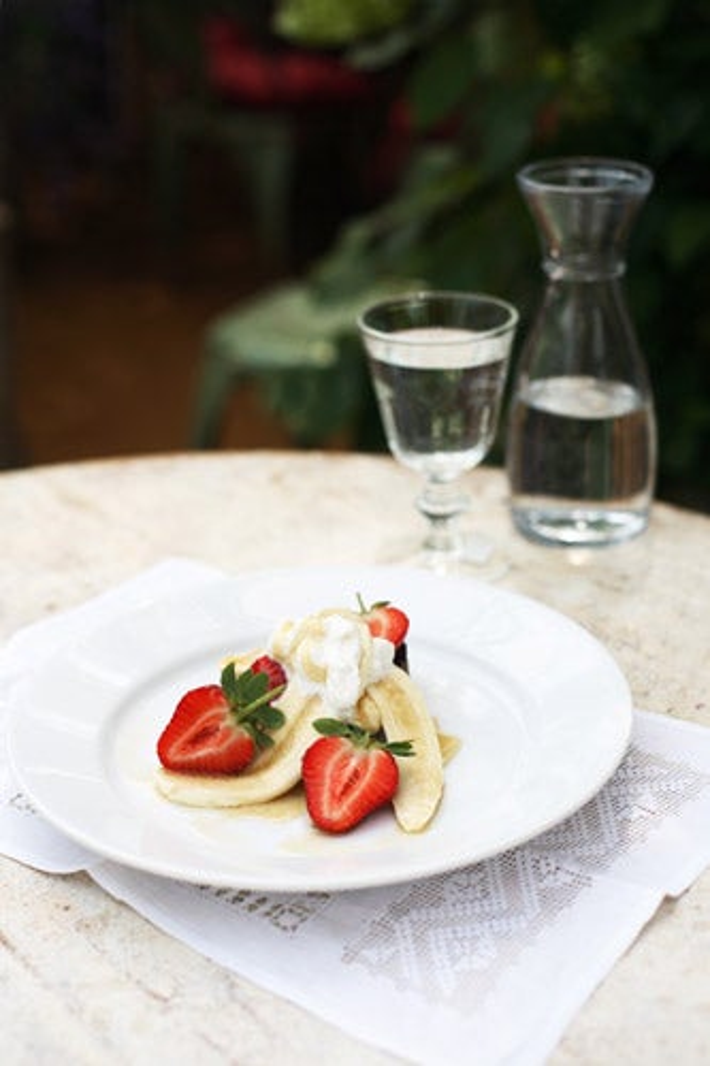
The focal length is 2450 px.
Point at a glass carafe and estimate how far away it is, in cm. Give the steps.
Pixel: (583, 363)
Edge pixels: (578, 542), (583, 158)
Apparent size = √((583 − 578)² + (542 − 158)²) = 384 px
Physical size ≈ 20.2 cm
Depth = focal length × physical size / apparent size = 2450 × 20.2 / 384 = 128.9 cm
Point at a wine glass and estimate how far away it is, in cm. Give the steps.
Pixel: (440, 397)
Edge pixels: (436, 293), (446, 570)
Apparent size = √((446 − 436)² + (570 − 293)²) = 277 px
Physical size ≈ 14.1 cm
Depth = focal length × physical size / apparent size = 2450 × 14.1 / 277 = 124.7 cm
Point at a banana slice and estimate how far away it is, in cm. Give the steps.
Pixel: (423, 745)
Edge pixels: (395, 668), (425, 826)
Apparent size = √((425 − 395)² + (826 − 668)²) = 161 px
Physical size ≈ 6.7 cm
Depth = focal length × physical size / apparent size = 2450 × 6.7 / 161 = 102.0 cm
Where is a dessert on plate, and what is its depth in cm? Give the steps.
Pixel: (312, 725)
Edge pixels: (158, 747), (427, 708)
Apparent size = √((427 − 158)² + (747 − 708)²) = 272 px
Physical size ≈ 11.3 cm
Depth = focal length × physical size / apparent size = 2450 × 11.3 / 272 = 101.8 cm
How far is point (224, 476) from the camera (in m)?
1.412
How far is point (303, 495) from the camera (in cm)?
137.6
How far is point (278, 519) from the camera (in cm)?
134.2
